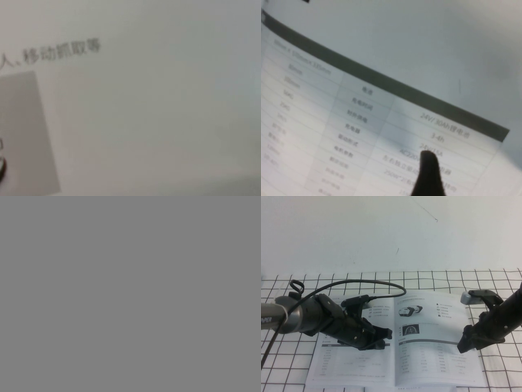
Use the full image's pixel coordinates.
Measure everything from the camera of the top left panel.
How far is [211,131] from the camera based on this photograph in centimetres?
12.1

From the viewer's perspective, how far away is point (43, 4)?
3.98 inches

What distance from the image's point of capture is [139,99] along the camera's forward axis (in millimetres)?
110

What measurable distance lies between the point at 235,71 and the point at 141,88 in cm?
3.2

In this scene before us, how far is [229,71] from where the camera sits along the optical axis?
124 millimetres

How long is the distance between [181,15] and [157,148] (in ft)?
0.120

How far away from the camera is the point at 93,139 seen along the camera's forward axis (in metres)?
0.103

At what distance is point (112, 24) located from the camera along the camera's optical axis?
0.107 meters

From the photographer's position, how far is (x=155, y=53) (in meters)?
0.113

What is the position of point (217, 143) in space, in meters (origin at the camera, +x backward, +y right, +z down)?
(-0.122, 0.025, 0.013)

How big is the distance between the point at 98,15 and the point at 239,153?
0.058m

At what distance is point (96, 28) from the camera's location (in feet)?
0.344

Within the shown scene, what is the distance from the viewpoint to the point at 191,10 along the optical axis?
0.387 feet

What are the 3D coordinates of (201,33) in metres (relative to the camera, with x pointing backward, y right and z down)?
(-0.120, 0.020, -0.018)

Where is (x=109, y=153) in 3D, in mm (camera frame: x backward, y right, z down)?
(-106, -5, 14)

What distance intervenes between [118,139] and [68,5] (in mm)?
34
